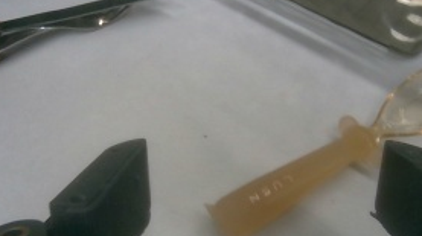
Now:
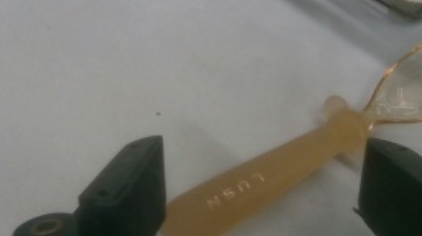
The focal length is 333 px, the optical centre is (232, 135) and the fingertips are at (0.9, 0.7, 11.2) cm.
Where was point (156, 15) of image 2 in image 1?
[201, 63]
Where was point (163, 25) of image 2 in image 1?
[207, 69]
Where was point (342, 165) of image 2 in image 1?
[356, 171]
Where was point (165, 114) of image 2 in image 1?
[210, 137]
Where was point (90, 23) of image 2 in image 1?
[150, 71]
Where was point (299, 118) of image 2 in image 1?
[318, 135]
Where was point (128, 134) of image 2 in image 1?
[181, 153]
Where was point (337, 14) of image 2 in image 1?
[345, 55]
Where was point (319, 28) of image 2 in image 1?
[331, 65]
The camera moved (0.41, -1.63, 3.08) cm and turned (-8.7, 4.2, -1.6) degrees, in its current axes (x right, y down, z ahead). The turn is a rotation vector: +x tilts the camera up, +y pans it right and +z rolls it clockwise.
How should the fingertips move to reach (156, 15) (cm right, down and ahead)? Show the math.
Match in image 1: (201, 63)
Lens distortion: small
Without the rotation = (201, 63) rotated by (8.7, -4.2, 1.6) degrees = (177, 6)
Shift in x = 177 - 156 = 21 px
Pixels from centre = 177 - 232 = -55 px
Depth = (focal length * move right - pixels from centre * move ahead) / shift = (333 * 0.41 - (-55) * 3.08) / 21 = (136.53 - (-169.4)) / 21 = 305.93 / 21 = 14.6 cm
Right of the camera = (x - centre x) * depth / focal length = (156 - 232) * 14.6 / 333 = -3.3 cm
Down from the camera = (y - centre y) * depth / focal length = (15 - 135) * 14.6 / 333 = -5.3 cm
From the fingertips = (right, down, depth) - fingertips = (-3.3, -5.3, 14.6) - (0.9, 0.7, 11.2) = (-4.2, -6.0, 3.4) cm
Between the fingers? no
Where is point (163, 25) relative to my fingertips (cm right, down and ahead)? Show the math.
Match in image 1: (207, 69)
Lens distortion: small
Without the rotation = (207, 69) rotated by (8.7, -4.2, 1.6) degrees = (183, 12)
Shift in x = 183 - 163 = 20 px
Pixels from centre = 183 - 232 = -49 px
Depth = (focal length * move right - pixels from centre * move ahead) / shift = (333 * 0.41 - (-49) * 3.08) / 20 = (136.53 - (-150.92)) / 20 = 287.45 / 20 = 14.4 cm
Right of the camera = (x - centre x) * depth / focal length = (163 - 232) * 14.4 / 333 = -3.0 cm
Down from the camera = (y - centre y) * depth / focal length = (25 - 135) * 14.4 / 333 = -4.8 cm
From the fingertips = (right, down, depth) - fingertips = (-3.0, -4.8, 14.4) - (0.9, 0.7, 11.2) = (-3.9, -5.5, 3.2) cm
Between the fingers? no
